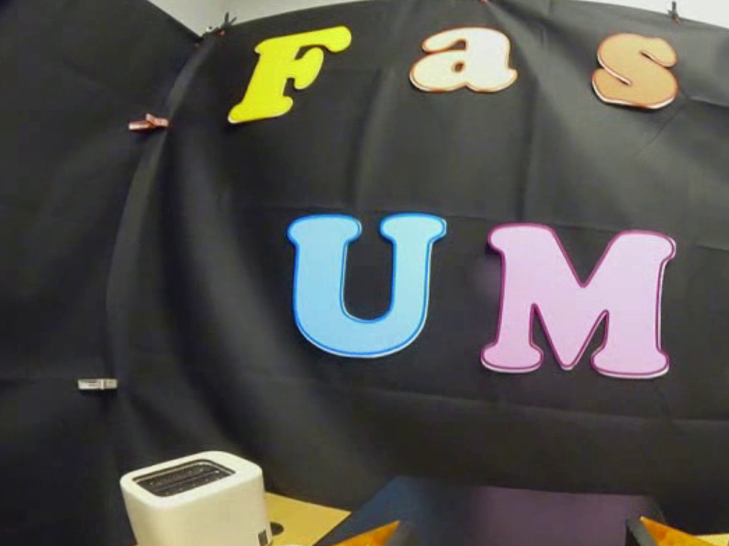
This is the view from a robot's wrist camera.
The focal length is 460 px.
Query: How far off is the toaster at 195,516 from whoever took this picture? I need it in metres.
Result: Estimated at 0.475 metres.
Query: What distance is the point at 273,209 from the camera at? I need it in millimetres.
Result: Roughly 962 millimetres from the viewpoint.
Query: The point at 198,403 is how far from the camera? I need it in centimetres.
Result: Close to 94.0 centimetres.
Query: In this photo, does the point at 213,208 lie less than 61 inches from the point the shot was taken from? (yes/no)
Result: yes
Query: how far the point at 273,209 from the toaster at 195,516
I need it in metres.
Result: I'd say 0.683 metres.
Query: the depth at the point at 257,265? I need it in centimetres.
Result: It's roughly 94.8 centimetres from the lens.
